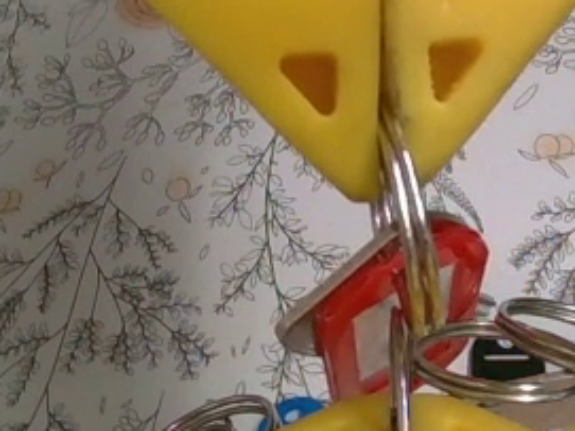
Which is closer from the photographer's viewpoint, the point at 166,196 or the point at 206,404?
the point at 206,404

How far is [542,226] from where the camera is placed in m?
0.268

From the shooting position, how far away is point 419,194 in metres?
0.076

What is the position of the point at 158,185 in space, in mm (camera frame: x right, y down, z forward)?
(-46, -11, 309)

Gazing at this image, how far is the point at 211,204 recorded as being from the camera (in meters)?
0.301

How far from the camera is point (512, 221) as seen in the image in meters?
0.272

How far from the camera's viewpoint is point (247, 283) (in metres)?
0.285

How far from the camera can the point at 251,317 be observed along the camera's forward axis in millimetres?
279

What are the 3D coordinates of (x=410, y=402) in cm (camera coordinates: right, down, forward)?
(1.3, 1.9, 8.7)

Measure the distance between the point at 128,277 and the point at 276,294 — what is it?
5.3 centimetres

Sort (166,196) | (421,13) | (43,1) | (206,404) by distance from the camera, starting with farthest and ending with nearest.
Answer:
(43,1) > (166,196) > (206,404) > (421,13)

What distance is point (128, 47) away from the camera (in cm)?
34.1

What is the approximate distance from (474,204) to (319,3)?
0.219m

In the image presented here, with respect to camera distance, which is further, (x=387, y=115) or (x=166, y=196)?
(x=166, y=196)

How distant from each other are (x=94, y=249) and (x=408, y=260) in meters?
0.236

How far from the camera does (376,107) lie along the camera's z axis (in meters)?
0.073

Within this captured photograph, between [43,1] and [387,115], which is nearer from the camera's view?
[387,115]

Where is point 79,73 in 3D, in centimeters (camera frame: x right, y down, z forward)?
(-8.3, -5.8, 34.1)

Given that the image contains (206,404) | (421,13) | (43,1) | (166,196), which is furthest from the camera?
(43,1)

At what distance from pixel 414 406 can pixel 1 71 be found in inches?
12.02

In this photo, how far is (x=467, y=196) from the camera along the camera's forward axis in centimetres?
27.9

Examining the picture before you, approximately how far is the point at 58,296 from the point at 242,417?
3.17 inches
